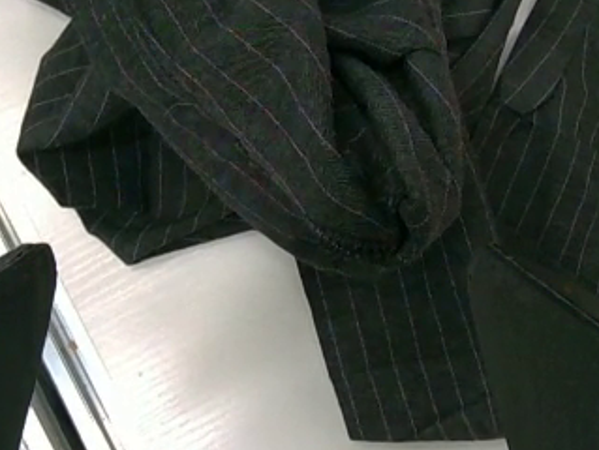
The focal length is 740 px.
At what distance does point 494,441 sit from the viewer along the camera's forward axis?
35.3 cm

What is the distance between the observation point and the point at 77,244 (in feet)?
1.170

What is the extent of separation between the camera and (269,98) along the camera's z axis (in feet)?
0.702

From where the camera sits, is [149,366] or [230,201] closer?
[230,201]

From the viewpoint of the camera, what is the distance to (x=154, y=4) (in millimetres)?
231

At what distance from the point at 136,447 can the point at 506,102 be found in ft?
0.791

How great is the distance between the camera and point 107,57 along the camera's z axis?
250 mm

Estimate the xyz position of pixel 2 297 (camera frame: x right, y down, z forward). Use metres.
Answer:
(-0.049, 0.012, 0.121)

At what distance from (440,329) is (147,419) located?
141 mm

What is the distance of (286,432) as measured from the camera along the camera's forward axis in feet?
1.146

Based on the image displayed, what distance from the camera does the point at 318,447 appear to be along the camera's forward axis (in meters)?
0.349

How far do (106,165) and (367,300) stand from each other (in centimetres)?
13.2

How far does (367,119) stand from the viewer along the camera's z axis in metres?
0.216

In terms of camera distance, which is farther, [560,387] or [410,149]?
[410,149]

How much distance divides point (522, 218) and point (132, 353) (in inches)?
7.86

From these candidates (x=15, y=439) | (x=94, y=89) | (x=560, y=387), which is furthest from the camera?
(x=94, y=89)

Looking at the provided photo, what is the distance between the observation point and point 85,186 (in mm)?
326

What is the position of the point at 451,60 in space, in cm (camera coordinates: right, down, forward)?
(6.9, -7.5, 33.4)

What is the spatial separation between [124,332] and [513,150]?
209 mm

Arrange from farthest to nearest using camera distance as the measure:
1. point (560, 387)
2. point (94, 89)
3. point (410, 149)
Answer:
1. point (94, 89)
2. point (410, 149)
3. point (560, 387)

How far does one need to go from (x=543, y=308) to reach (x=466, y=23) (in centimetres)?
24.7

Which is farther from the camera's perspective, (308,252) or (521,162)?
(521,162)

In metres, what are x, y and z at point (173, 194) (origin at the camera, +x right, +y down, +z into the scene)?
(-0.060, -0.015, 0.348)
